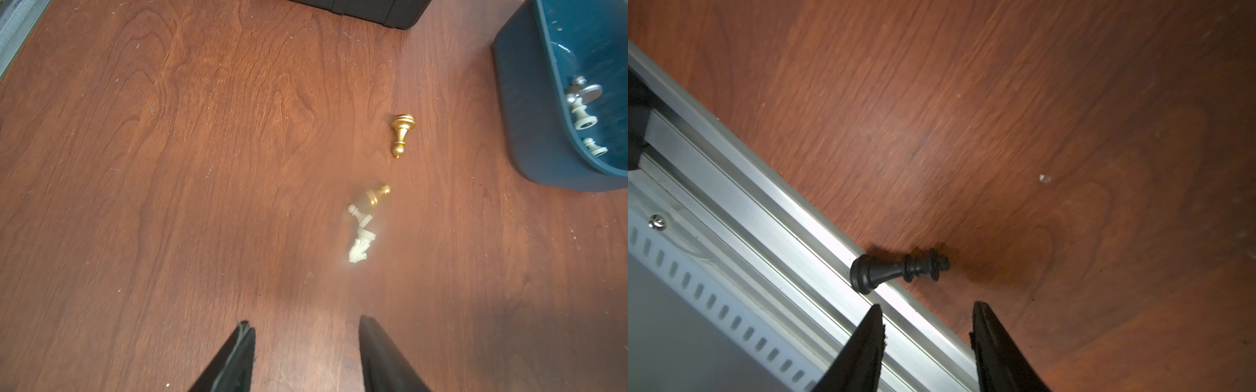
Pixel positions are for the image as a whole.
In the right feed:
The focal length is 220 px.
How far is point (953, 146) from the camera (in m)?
0.095
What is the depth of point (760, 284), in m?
0.143
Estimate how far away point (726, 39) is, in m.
0.100
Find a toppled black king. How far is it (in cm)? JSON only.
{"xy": [897, 269], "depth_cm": 11.0}
